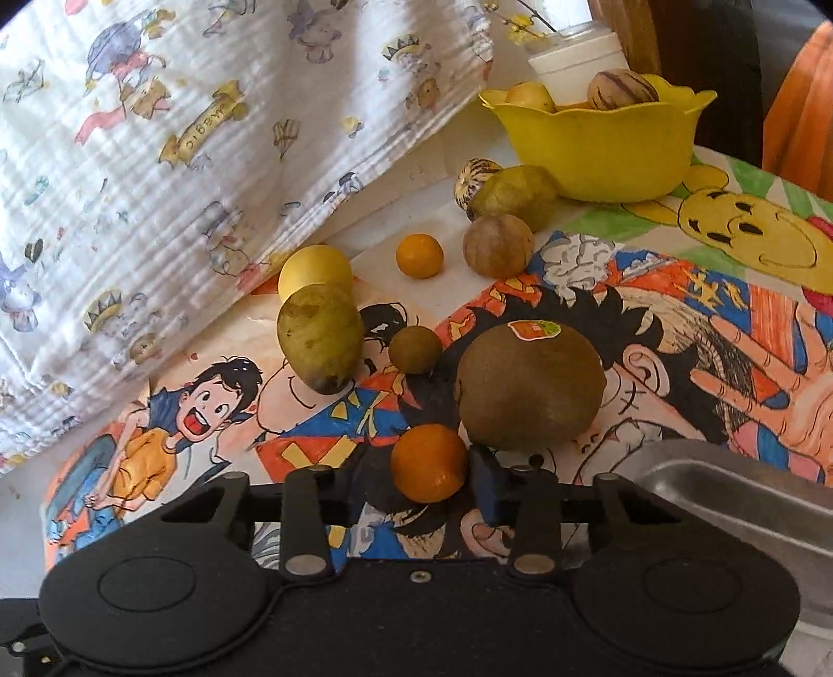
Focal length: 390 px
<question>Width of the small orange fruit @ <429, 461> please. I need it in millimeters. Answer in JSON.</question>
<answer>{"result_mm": 32}</answer>
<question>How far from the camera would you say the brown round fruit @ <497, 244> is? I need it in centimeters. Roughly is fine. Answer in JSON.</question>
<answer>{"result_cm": 23}</answer>
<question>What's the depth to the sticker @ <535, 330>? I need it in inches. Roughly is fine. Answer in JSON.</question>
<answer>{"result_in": 6}</answer>
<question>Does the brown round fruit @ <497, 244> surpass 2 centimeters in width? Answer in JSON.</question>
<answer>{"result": true}</answer>
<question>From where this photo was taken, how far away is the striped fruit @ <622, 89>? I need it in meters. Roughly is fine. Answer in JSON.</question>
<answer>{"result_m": 0.18}</answer>
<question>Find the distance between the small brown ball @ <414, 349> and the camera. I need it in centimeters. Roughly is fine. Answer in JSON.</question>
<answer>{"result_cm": 20}</answer>
